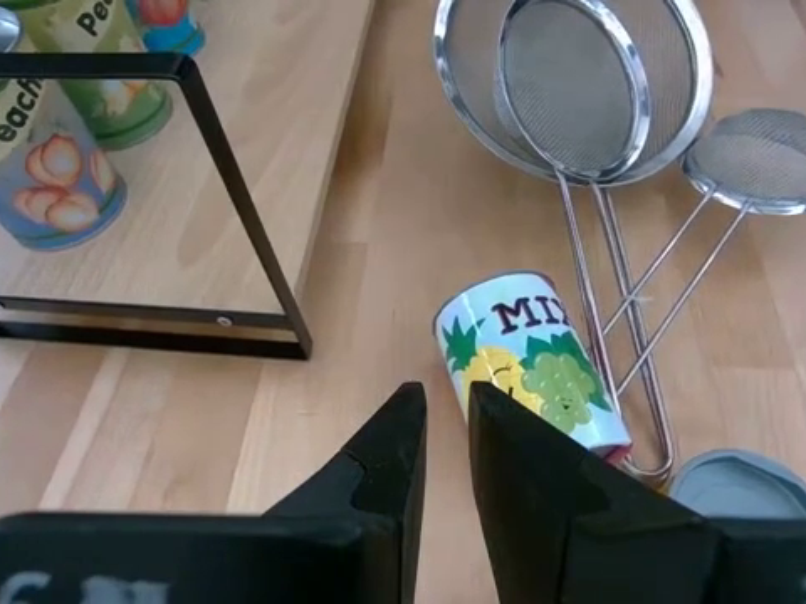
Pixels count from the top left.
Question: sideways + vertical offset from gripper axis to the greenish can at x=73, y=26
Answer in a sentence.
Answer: Move 0.177 meters left and 0.098 meters up.

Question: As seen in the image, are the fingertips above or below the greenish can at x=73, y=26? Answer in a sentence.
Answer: The fingertips appear below the greenish can at x=73, y=26 in the image.

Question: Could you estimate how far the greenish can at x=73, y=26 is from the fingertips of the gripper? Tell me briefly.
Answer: About 0.296 meters.

